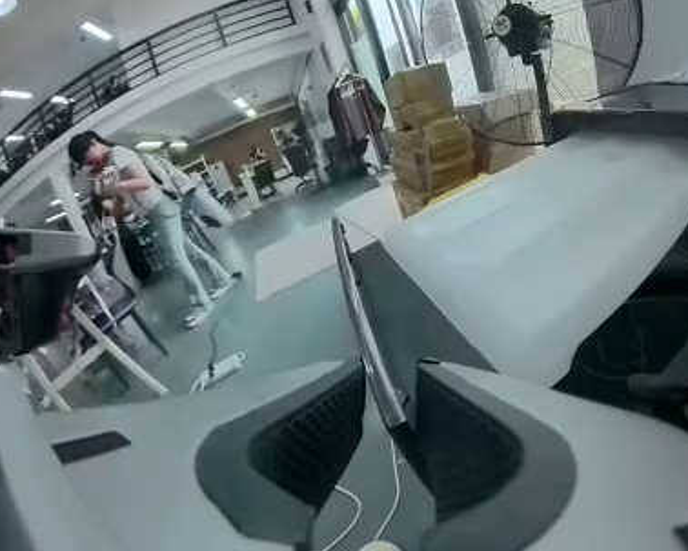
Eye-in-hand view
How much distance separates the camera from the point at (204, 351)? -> The point at (204, 351) sits 173.8 cm from the camera.
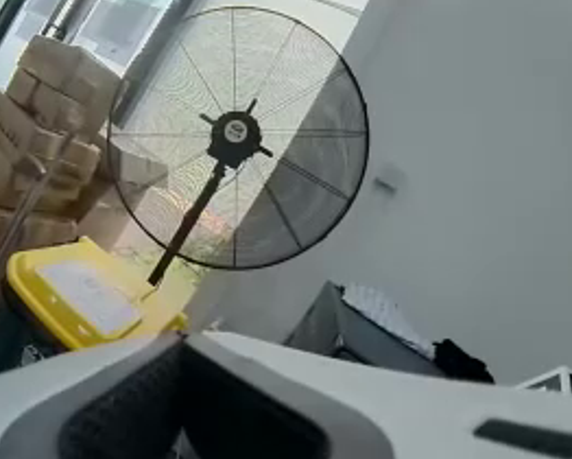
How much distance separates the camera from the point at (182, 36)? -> The point at (182, 36) sits 86.6 cm from the camera.
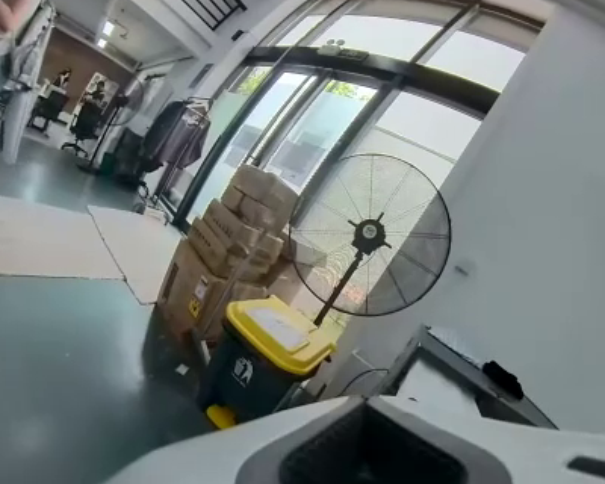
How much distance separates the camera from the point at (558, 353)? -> The point at (558, 353) sits 64.0 cm from the camera.
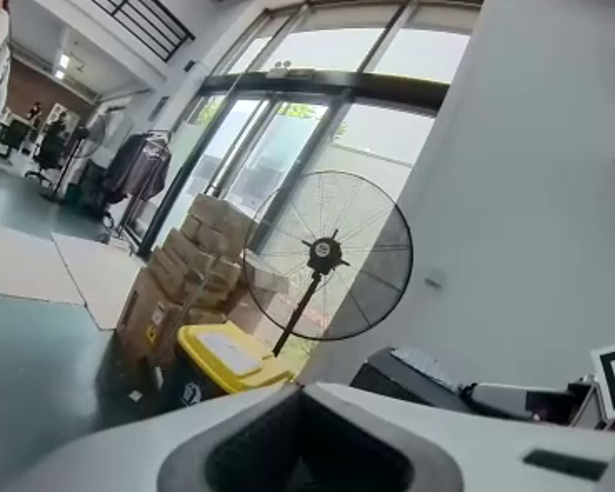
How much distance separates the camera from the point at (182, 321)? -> The point at (182, 321) sits 105.0 cm from the camera.
